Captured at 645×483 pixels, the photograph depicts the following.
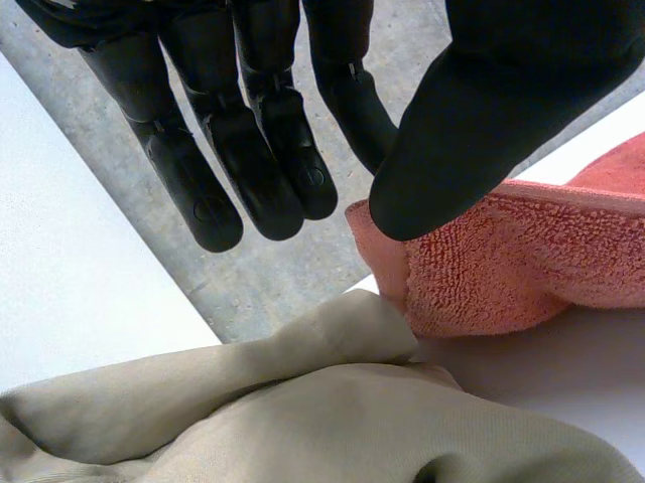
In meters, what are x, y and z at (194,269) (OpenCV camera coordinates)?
(-0.201, 0.038, 0.615)

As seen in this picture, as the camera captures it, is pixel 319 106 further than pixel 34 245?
Yes

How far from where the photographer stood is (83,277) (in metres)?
0.46

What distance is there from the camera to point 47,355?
37.5 centimetres

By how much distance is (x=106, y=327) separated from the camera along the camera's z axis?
1.476 ft

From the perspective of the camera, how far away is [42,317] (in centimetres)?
39.1

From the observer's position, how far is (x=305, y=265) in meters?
0.63

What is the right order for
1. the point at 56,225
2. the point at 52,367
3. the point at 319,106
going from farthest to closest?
1. the point at 319,106
2. the point at 56,225
3. the point at 52,367

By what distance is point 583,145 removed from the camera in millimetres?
579

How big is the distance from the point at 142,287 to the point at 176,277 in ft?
0.26

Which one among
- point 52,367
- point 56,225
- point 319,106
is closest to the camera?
point 52,367

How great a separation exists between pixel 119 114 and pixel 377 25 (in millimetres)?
399

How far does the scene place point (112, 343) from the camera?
444 millimetres

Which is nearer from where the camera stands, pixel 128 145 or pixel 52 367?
pixel 52 367

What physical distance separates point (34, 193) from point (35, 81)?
0.20 meters

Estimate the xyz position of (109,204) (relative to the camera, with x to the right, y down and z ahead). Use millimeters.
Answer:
(-311, -58, 572)

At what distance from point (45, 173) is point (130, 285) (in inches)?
6.97

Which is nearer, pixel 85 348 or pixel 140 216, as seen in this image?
pixel 85 348

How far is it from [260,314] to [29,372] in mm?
328

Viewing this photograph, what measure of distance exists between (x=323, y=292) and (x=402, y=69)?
36.5cm

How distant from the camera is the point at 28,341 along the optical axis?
366 mm

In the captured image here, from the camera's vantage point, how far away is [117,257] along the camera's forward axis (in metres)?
0.53

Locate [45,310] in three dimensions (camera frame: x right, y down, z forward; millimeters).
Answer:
(-282, 67, 398)
